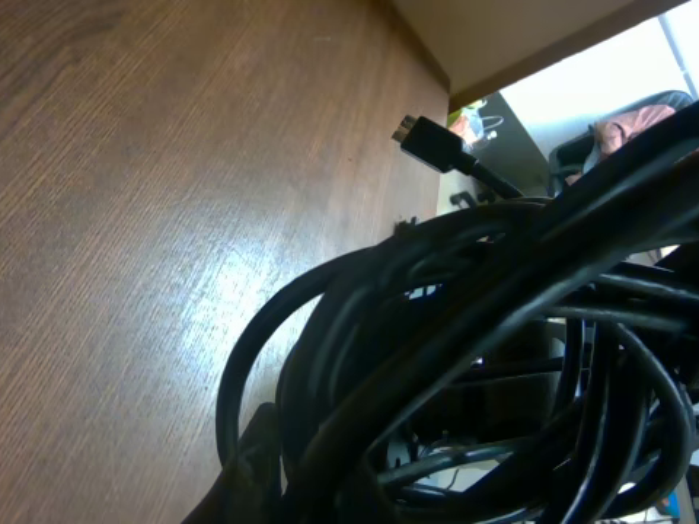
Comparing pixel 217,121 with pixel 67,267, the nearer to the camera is pixel 67,267.
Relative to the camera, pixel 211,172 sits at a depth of 0.344 meters.
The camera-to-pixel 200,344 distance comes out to 0.298 meters.
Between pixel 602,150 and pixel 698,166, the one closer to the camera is pixel 698,166.
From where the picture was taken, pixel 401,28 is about 0.684 meters away.
